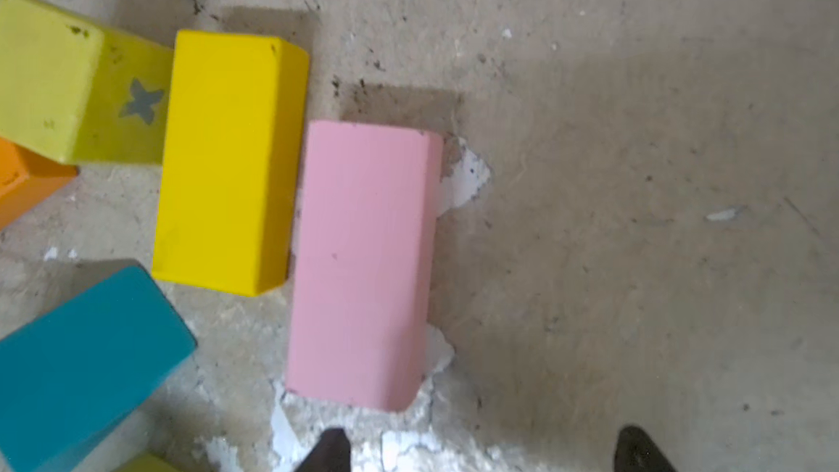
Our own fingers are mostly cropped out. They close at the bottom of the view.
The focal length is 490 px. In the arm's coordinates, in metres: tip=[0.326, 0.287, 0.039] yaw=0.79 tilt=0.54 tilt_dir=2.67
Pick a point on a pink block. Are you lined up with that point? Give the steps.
Pink block: at (373, 167)
Where the gripper would land: (494, 400)
Offset right in the image: about -0.026 m
Offset up in the image: about 0.053 m
Image right, in the arm's axes = (cos(yaw), sin(yaw)) = (cos(0.79), sin(0.79)) = (0.704, 0.710)
Image up, in the arm's axes = (-sin(yaw), cos(yaw)) = (-0.710, 0.704)
Move = offset right * image right + offset up * image up = -0.026 * (0.704, 0.710) + 0.053 * (-0.710, 0.704) = (-0.056, 0.019) m
Goal = tip + move = (0.326, 0.287) + (-0.056, 0.019) = (0.270, 0.306) m
Length of the move = sqrt((-0.056)^2 + 0.019^2) = 0.059 m
Lined up (within 0.02 m)? 0.059 >= 0.02, so no
